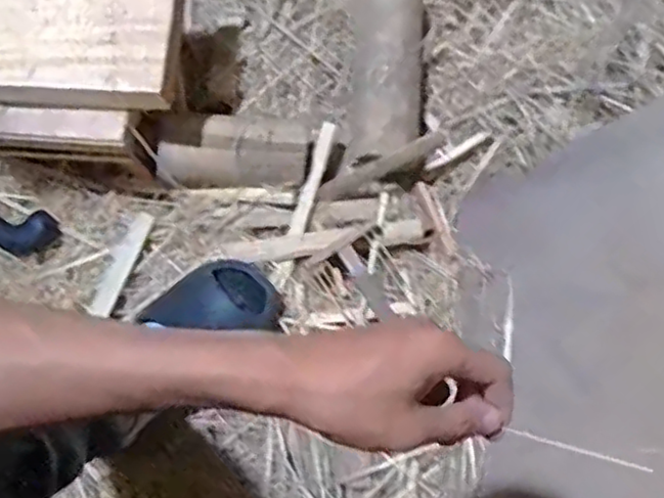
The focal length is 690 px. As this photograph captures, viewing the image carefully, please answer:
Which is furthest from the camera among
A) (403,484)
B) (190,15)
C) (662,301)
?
(190,15)

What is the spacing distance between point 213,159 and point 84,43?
177 mm

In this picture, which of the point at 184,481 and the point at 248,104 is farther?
the point at 248,104

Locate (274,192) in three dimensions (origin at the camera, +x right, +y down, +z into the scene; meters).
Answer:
(-0.068, -0.066, 0.809)

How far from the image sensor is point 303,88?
0.88 metres

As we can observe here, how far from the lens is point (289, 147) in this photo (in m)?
0.81

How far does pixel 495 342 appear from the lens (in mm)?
730

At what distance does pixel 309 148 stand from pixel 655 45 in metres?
0.42

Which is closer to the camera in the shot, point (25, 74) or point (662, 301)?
point (662, 301)

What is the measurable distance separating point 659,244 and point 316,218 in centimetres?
38.0

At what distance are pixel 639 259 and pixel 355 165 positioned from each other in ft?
1.12

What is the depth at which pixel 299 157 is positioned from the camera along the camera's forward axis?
81.4 cm

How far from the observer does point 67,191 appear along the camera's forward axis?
33.15 inches

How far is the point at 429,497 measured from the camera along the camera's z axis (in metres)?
0.73

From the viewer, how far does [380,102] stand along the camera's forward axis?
0.80 meters

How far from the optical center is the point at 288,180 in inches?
32.32

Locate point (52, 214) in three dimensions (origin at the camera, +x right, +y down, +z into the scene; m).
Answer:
(-0.332, -0.041, 0.816)

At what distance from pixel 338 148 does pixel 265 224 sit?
126 millimetres

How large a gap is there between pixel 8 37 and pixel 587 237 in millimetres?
620

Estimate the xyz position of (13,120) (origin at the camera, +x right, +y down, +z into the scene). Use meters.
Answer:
(-0.346, -0.140, 0.749)

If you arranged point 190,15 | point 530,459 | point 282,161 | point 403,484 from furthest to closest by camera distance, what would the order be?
point 190,15
point 282,161
point 403,484
point 530,459

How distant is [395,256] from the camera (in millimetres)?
823

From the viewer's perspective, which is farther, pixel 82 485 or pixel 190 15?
pixel 190 15
